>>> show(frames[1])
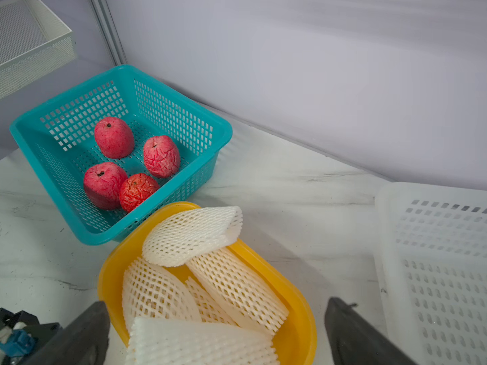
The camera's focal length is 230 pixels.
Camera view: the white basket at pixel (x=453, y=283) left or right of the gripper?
right
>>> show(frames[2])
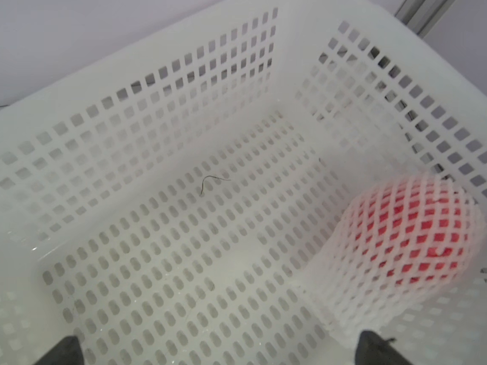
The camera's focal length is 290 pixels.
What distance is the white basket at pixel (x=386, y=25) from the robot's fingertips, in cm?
23 centimeters
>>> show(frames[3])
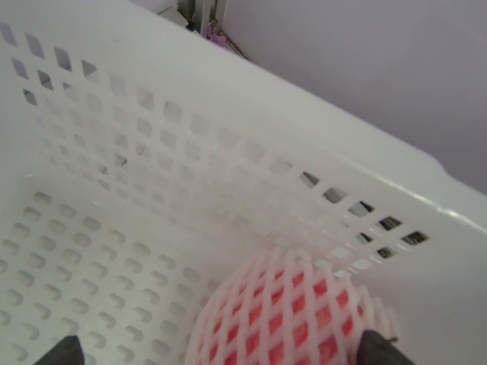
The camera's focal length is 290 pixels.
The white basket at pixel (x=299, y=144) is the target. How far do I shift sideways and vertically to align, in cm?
right by 2 centimeters, up by 6 centimeters
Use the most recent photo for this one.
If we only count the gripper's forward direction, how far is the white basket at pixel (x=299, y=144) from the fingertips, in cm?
2 centimeters
